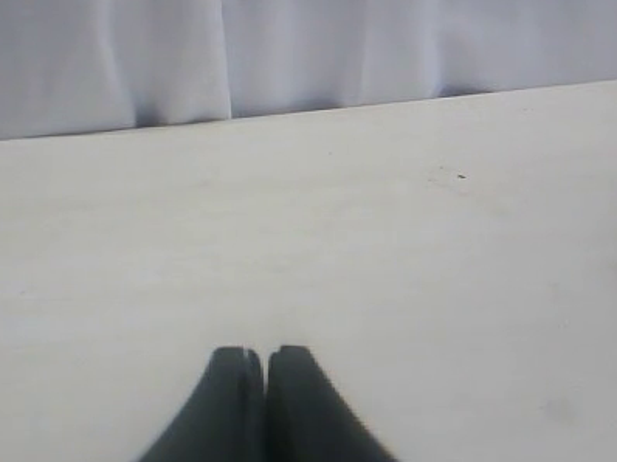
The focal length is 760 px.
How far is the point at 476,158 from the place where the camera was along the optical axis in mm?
613

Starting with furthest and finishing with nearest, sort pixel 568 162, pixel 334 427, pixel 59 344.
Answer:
1. pixel 568 162
2. pixel 59 344
3. pixel 334 427

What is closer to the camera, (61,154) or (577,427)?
(577,427)

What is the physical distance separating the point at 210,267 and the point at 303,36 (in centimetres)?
27.0

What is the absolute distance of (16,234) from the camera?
20.79 inches

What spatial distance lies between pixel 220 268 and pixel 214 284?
17mm

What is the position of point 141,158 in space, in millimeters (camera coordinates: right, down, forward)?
(-138, -60, 626)

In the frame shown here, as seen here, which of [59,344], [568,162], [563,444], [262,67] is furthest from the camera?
[262,67]

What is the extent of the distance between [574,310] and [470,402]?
0.336 ft

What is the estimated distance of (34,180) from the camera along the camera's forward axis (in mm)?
598

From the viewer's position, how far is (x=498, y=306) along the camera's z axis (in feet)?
1.485

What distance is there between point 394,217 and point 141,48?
0.894 feet

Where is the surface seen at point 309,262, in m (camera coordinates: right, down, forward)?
(0.000, 0.021, 0.493)

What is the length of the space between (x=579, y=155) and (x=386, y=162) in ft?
0.492

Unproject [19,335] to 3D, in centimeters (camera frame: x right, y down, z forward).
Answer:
(-16.7, 6.0, 43.4)

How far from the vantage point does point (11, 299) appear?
18.23 inches

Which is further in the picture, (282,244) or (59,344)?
(282,244)

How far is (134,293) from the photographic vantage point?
46.6 centimetres

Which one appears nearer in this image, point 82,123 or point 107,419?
point 107,419

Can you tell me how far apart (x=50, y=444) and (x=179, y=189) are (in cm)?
25.6

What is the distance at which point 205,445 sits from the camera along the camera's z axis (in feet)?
0.270

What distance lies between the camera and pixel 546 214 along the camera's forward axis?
0.538 m

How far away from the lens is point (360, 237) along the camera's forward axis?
517 millimetres
